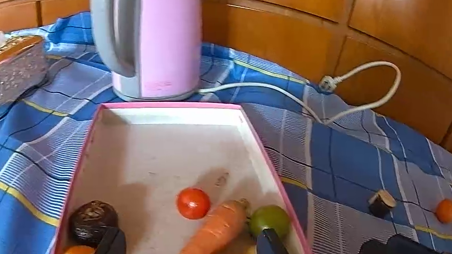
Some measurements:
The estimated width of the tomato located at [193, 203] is 0.03 metres.
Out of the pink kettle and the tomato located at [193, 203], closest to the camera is the tomato.
